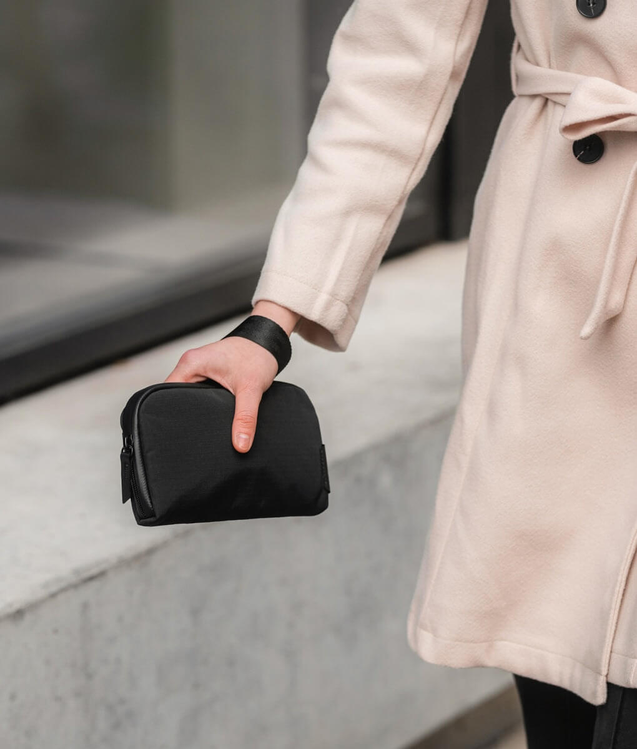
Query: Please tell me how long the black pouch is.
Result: 0.6 feet.
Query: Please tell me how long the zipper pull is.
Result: 0.2 feet.
